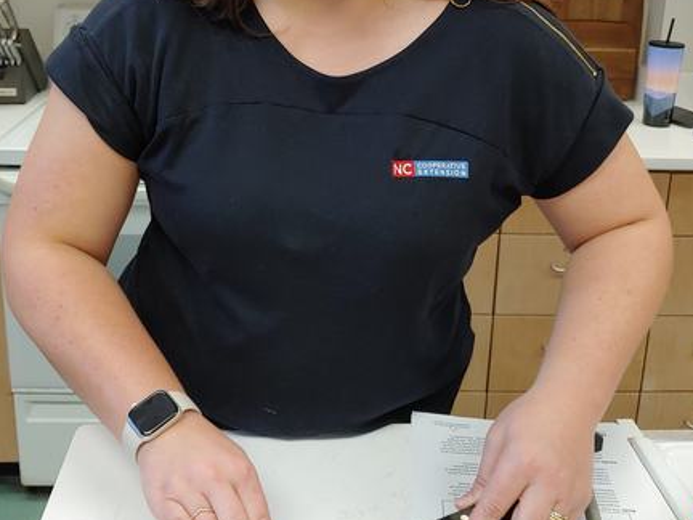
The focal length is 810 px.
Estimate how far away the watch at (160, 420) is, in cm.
75.0
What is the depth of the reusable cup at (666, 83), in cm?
208.9
